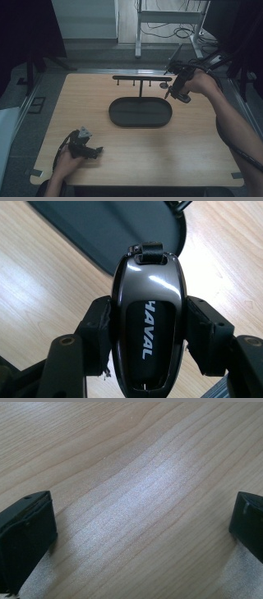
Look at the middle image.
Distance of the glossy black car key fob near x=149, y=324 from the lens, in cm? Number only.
8.7

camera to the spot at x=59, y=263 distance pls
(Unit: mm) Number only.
301

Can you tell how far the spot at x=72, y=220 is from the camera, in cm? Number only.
28.9

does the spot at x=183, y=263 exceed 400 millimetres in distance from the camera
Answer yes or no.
no

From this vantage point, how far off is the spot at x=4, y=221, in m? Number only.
0.288

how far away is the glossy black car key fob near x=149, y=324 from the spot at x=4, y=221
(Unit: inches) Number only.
12.8

